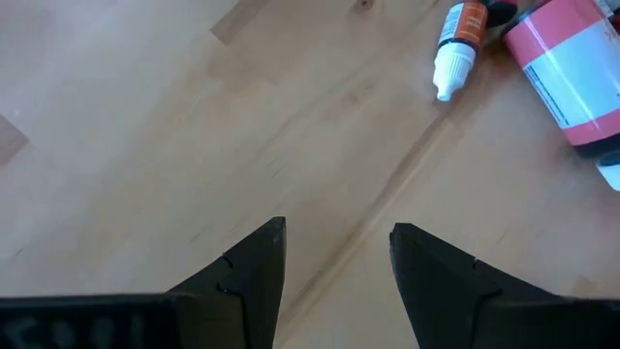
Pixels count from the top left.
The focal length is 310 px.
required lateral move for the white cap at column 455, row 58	right
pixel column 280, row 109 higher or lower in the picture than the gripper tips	higher
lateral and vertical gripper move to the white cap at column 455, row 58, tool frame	right: 57 mm, up: 58 mm
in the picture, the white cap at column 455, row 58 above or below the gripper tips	above
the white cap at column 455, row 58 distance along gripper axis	61 mm
